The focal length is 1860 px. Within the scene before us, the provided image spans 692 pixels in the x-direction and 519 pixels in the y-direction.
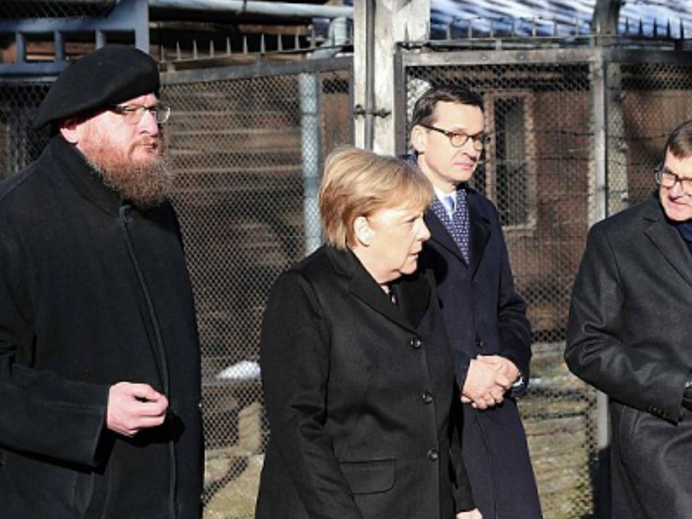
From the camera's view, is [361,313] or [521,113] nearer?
[361,313]

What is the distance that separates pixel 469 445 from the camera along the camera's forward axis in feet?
18.1

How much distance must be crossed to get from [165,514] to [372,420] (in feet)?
1.95

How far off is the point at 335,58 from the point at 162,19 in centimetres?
569

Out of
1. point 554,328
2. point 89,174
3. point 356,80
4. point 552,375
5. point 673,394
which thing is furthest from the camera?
point 554,328

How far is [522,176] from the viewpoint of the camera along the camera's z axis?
51.2ft

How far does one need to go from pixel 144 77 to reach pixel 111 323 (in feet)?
1.87

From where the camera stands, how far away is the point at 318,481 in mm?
4421

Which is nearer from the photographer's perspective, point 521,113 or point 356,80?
point 356,80

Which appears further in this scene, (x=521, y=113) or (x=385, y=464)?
(x=521, y=113)

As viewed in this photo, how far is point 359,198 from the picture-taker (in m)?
4.57

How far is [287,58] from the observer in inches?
543

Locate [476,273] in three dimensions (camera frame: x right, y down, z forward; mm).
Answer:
(403, 43, 5747)

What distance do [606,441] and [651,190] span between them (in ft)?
13.3

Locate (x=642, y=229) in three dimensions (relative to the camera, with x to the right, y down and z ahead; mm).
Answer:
(896, -89, 5596)

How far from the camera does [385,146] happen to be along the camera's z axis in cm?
784

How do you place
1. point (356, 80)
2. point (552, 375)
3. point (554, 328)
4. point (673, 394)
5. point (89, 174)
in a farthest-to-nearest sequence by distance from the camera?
point (554, 328)
point (552, 375)
point (356, 80)
point (673, 394)
point (89, 174)

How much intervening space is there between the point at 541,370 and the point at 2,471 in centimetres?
1004

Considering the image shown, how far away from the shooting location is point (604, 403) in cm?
807

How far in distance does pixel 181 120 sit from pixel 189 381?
699cm

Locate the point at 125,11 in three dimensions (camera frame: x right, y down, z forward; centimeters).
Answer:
(-96, -108, 811)

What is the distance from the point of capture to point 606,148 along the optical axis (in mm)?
8094

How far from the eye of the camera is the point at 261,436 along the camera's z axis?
10.5 metres
